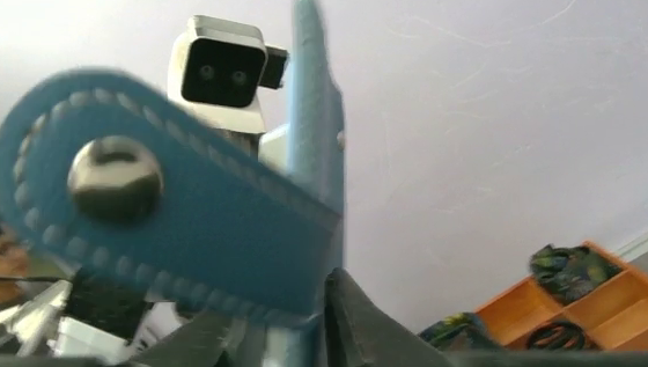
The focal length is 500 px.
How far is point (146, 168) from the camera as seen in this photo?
0.069m

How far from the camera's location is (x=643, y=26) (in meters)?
0.652

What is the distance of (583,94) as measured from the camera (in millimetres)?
672

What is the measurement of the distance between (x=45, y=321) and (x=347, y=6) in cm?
53.8

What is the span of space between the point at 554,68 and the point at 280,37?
0.352 m

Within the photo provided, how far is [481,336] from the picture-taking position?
57.4cm

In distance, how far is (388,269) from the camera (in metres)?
0.729

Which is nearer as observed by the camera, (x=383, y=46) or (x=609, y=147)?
(x=383, y=46)

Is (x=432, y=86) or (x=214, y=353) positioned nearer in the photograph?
(x=214, y=353)

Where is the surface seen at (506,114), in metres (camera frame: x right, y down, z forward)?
(0.239, -0.090, 0.675)

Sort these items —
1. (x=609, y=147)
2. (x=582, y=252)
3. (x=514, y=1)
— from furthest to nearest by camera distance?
(x=609, y=147) > (x=514, y=1) > (x=582, y=252)

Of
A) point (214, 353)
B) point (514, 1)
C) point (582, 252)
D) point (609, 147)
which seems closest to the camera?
point (214, 353)

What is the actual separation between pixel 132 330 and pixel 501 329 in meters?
0.488

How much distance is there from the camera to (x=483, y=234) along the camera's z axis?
0.721 meters

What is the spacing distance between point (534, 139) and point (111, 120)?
27.33 inches

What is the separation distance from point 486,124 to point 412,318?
0.998 ft

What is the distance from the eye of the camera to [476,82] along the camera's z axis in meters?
0.662

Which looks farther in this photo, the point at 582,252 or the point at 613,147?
the point at 613,147

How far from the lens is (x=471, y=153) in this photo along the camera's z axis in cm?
68.7

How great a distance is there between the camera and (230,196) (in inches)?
3.13

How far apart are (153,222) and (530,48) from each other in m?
0.671

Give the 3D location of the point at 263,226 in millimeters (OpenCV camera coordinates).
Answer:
(-11, 7, 86)

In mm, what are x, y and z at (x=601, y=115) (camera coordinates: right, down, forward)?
(366, -89, 681)
